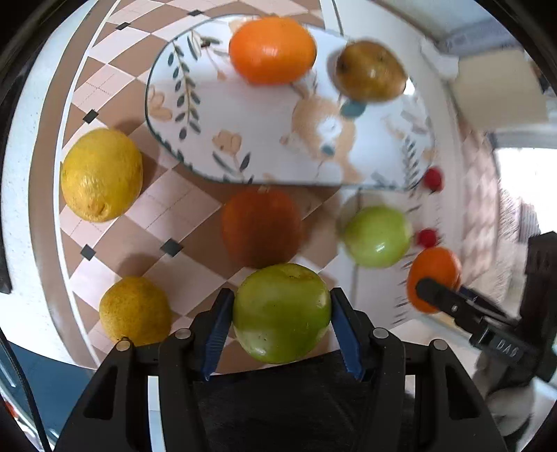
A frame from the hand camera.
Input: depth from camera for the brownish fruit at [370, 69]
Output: The camera is 10.8 cm from the brownish fruit at [370, 69].
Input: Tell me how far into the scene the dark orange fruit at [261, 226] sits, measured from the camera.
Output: It's 11.4 cm away.
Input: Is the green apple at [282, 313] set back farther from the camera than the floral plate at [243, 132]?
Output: No.
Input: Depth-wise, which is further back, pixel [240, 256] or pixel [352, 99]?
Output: Pixel [352, 99] is deeper.
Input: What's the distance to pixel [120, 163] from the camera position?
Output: Depth: 8.8 cm.
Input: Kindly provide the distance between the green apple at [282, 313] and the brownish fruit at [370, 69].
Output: It comes to 16.8 cm.
